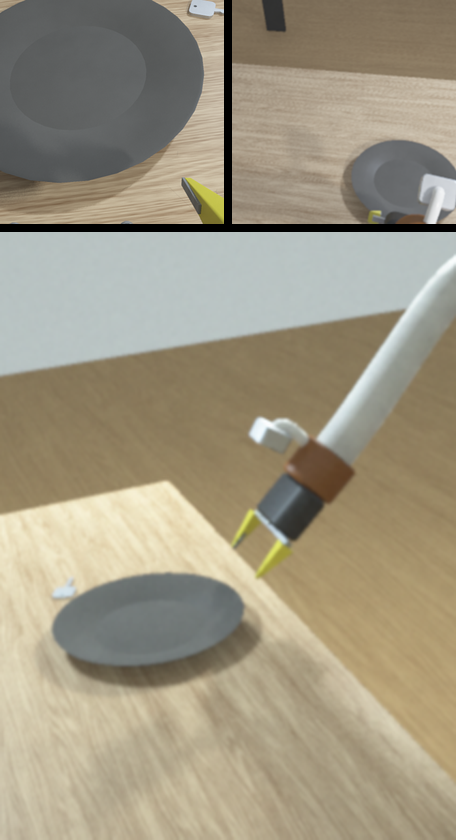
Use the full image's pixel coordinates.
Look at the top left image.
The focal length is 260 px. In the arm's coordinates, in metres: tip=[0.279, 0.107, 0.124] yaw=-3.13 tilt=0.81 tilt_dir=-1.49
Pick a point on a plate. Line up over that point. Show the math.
Plate: at (77, 87)
Going straight down, the gripper lands at: (95, 205)
Gap right in the image ≈ -0.018 m
Gap up in the image ≈ 0.104 m
Image right, in the arm's axes = (cos(yaw), sin(yaw)) = (cos(-3.13), sin(-3.13)) = (-1.000, -0.012)
Image up, in the arm's axes = (-sin(yaw), cos(yaw)) = (0.012, -1.000)
Move = gap right * image right + gap up * image up = -0.018 * (-1.000, -0.012) + 0.104 * (0.012, -1.000) = (0.019, -0.104) m
New position = tip + move = (0.279, 0.107) + (0.019, -0.104) = (0.298, 0.003) m
Length of the move = sqrt(0.019^2 + (-0.104)^2) = 0.106 m
Lined up to begin with (within 0.02 m)? 0.106 >= 0.02, so no
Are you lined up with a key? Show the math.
Key: at (208, 10)
Going straight down, the gripper lands at: (95, 205)
Gap right in the image ≈ 0.124 m
Gap up in the image ≈ 0.209 m
Image right, in the arm's axes = (cos(yaw), sin(yaw)) = (cos(-3.13), sin(-3.13)) = (-1.000, -0.012)
Image up, in the arm's axes = (-sin(yaw), cos(yaw)) = (0.012, -1.000)
Move = gap right * image right + gap up * image up = 0.124 * (-1.000, -0.012) + 0.209 * (0.012, -1.000) = (-0.121, -0.210) m
New position = tip + move = (0.279, 0.107) + (-0.121, -0.210) = (0.158, -0.103) m
Length of the move = sqrt((-0.121)^2 + (-0.210)^2) = 0.242 m
Lined up (within 0.02 m)? 0.242 >= 0.02, so no
